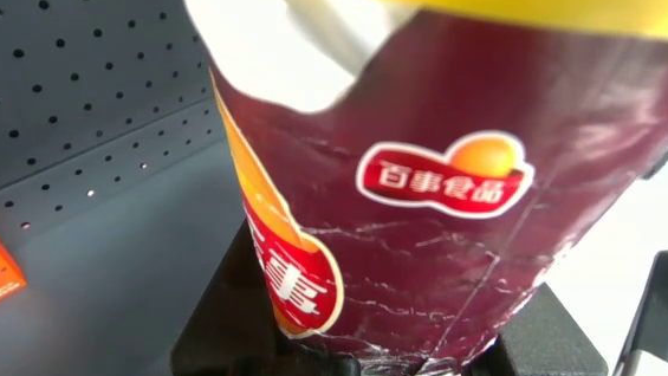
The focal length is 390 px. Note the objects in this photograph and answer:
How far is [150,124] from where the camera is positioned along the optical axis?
0.334m

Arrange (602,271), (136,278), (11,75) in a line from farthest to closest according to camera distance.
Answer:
(602,271)
(136,278)
(11,75)

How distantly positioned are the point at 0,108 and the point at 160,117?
4.50 inches

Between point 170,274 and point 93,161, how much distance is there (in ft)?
0.370

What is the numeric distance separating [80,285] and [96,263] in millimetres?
20

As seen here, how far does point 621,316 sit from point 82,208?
1.841 feet

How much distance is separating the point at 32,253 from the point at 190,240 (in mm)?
114

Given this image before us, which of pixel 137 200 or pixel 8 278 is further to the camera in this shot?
pixel 137 200

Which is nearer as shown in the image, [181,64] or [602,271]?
[181,64]

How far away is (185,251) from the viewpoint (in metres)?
0.309

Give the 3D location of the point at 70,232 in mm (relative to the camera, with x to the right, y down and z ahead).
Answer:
(-211, 35, 305)

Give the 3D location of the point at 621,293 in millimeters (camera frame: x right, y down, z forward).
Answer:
(338, 124, 448)

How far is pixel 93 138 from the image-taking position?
300 millimetres

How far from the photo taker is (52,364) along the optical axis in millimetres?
236

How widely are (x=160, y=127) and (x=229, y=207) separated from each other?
0.094 m

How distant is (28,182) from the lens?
0.908ft

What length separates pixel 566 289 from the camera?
0.432 m

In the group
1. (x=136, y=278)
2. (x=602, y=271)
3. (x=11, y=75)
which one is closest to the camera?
(x=11, y=75)

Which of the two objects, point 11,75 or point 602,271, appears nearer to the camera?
point 11,75

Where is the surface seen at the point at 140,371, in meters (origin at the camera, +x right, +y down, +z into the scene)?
(-0.125, 0.118, 0.244)

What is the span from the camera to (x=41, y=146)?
0.272 m

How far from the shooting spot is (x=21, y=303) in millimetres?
259

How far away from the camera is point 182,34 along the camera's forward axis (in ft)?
1.027
